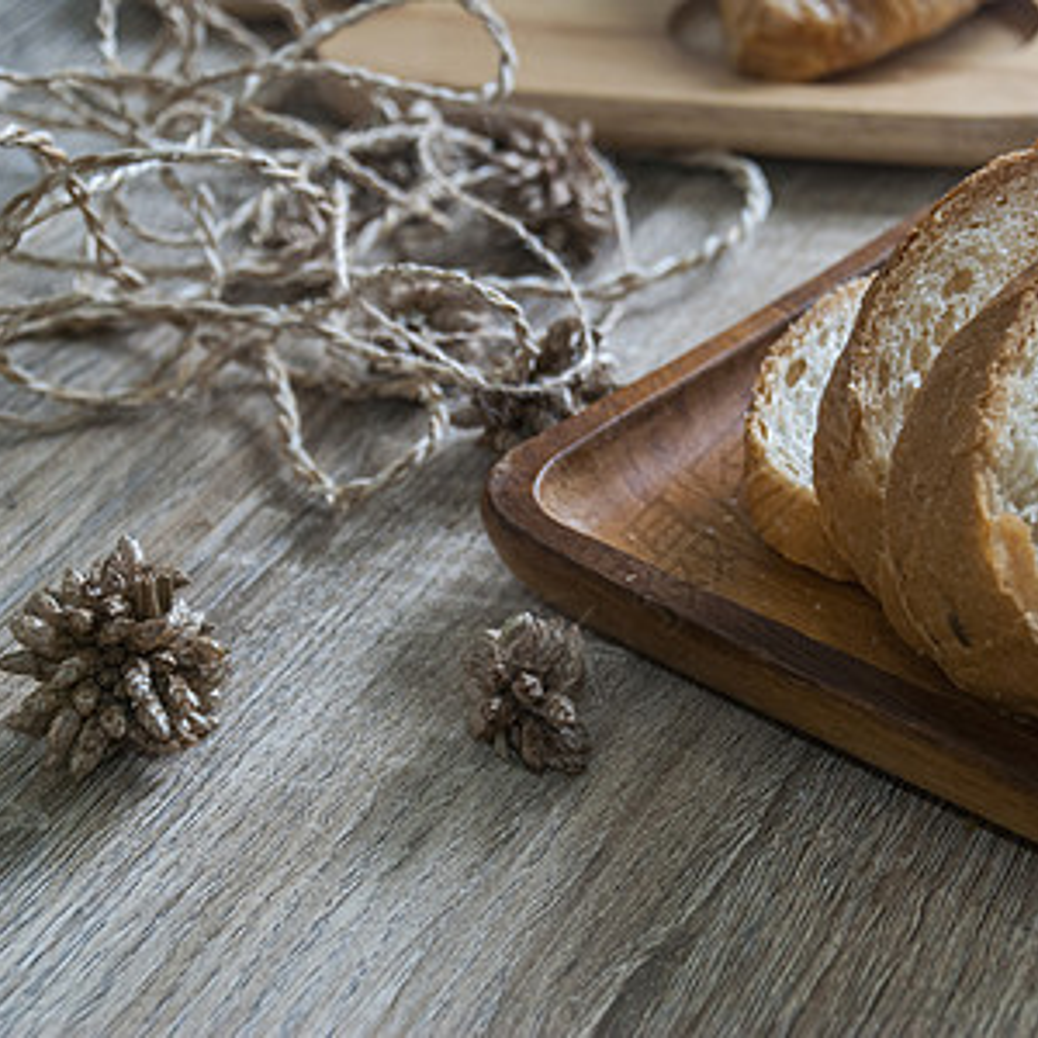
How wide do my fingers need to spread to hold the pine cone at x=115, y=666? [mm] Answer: Best guess: 33 mm.
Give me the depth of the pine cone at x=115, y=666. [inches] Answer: 17.4 in, roughly.
